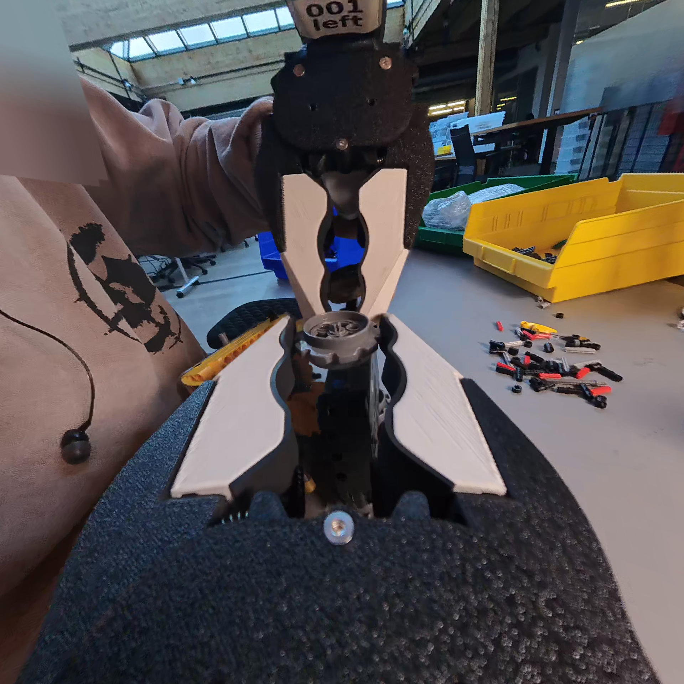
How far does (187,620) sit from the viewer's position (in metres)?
0.041

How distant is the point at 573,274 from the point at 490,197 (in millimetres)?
349

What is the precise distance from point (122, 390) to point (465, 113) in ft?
19.816

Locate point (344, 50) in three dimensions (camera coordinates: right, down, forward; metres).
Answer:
(0.001, -0.146, 0.143)

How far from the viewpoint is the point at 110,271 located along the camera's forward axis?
260 millimetres

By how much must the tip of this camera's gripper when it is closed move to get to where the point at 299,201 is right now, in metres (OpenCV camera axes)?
(-0.023, -0.061, 0.000)

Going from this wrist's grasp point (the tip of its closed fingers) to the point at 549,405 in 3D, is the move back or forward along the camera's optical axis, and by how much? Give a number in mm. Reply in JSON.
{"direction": "forward", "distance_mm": 82}

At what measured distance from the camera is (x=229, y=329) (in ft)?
1.371

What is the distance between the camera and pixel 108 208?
300mm

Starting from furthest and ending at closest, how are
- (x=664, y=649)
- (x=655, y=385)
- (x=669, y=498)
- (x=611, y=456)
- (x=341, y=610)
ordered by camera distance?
(x=655, y=385), (x=611, y=456), (x=669, y=498), (x=664, y=649), (x=341, y=610)

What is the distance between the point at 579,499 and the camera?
0.173m

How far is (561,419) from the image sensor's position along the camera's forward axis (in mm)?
222

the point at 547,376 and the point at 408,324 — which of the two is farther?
the point at 408,324

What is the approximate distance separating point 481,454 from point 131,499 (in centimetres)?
7.8

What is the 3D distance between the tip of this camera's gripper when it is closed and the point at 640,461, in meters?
0.217

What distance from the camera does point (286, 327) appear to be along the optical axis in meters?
0.120

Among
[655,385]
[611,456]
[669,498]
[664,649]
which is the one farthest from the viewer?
[655,385]

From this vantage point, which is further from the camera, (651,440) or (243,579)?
(651,440)

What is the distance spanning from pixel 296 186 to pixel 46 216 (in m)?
0.208

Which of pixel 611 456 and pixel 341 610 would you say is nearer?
pixel 341 610

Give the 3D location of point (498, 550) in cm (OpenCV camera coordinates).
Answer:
(2.7, 3.6, 4.9)

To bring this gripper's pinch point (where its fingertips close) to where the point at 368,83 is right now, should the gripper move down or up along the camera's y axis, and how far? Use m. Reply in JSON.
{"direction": "up", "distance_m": 0.115}

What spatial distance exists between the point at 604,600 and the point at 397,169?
0.166m

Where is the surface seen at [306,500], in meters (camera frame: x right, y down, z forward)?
(-0.024, 0.105, 0.190)

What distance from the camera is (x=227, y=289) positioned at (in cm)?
292.8

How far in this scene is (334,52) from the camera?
0.144 m

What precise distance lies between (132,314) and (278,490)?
10.56 inches
